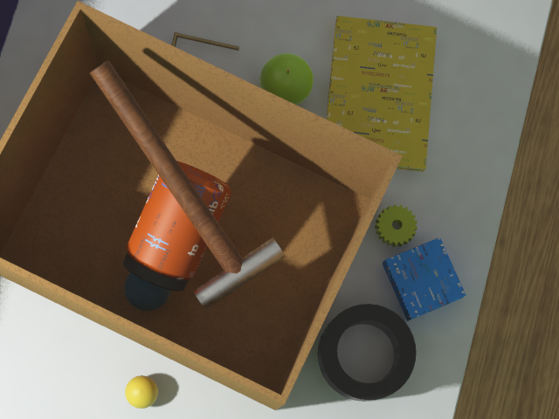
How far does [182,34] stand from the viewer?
1537 mm

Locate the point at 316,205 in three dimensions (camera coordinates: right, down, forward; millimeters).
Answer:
(47, -5, 1504)

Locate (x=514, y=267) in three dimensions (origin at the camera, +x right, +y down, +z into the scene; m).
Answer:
(0.434, 0.107, 2.174)

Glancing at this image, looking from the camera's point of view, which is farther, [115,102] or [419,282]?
[419,282]

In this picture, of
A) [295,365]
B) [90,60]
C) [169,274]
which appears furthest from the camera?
[90,60]

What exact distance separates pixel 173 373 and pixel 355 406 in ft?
0.749

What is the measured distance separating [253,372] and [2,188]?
380mm

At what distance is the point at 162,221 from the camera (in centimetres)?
134.3

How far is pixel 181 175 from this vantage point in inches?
51.89

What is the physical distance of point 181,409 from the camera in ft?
4.752

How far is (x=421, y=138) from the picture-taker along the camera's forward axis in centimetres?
151.6

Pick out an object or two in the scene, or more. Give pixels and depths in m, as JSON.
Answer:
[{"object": "gear", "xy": [399, 218], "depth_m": 1.490}, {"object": "book", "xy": [384, 85], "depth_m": 1.528}]

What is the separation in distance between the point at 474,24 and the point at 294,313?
0.454 metres

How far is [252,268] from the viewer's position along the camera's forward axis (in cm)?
134.5

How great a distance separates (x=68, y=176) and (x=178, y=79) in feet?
0.686

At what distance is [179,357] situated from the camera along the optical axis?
1324mm

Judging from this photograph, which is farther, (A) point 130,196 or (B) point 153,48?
(A) point 130,196

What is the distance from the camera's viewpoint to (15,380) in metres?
1.446
